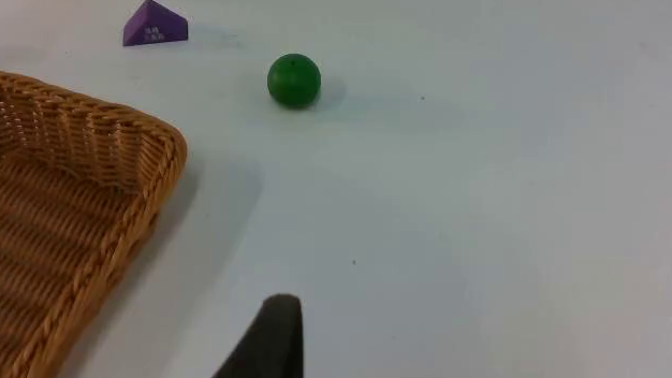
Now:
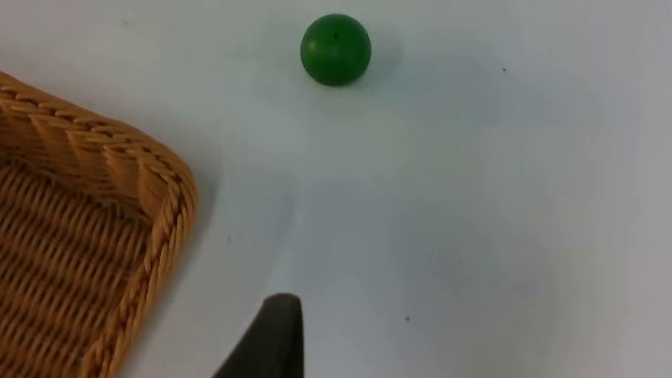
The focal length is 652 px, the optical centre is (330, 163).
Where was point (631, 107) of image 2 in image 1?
[518, 119]
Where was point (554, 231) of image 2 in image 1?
[465, 198]
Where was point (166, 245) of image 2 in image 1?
[161, 182]
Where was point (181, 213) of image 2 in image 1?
[174, 160]
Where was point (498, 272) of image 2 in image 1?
[424, 226]
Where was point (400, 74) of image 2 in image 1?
[344, 103]
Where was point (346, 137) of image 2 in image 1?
[302, 143]
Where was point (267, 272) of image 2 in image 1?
[239, 233]
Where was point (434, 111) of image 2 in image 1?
[370, 125]
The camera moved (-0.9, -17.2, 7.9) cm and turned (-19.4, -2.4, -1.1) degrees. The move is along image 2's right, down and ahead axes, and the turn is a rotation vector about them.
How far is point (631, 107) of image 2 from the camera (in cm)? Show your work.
In image 1: (518, 119)
Lens distortion: small
Without the rotation = (518, 119) rotated by (19.4, 2.4, 1.1) degrees = (569, -115)
Shift in y = -115 - 107 = -222 px
Pixels from centre = -115 - 163 = -278 px
Depth = (focal length * move down - pixels from centre * move ahead) / shift = (652 * (-17.2) - (-278) * 7.9) / (-222) = (-11214.4 - (-2196.2)) / (-222) = -9018.2 / (-222) = 40.6 cm
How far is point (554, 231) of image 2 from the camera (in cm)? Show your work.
In image 1: (465, 198)
Lens distortion: small
Without the rotation = (465, 198) rotated by (19.4, 2.4, 1.1) degrees = (501, -26)
Shift in y = -26 - 231 = -257 px
Pixels from centre = -26 - 163 = -189 px
Depth = (focal length * move down - pixels from centre * move ahead) / shift = (652 * (-17.2) - (-189) * 7.9) / (-257) = (-11214.4 - (-1493.1)) / (-257) = -9721.3 / (-257) = 37.8 cm
